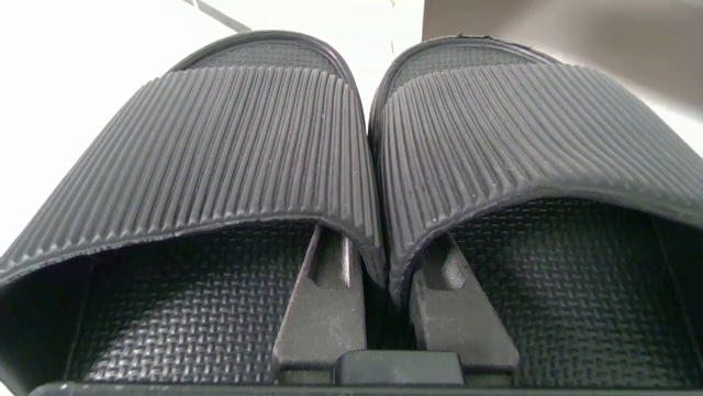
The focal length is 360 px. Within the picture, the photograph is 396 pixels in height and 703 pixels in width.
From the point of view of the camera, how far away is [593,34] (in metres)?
0.483

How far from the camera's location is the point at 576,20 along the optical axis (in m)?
0.495

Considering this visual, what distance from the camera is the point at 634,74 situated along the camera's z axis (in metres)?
0.454

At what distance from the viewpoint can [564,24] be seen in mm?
499

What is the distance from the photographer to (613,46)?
0.472 meters

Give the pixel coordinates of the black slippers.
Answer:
[363, 143]

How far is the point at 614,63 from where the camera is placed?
18.33 inches

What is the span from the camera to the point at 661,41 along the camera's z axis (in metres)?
0.448
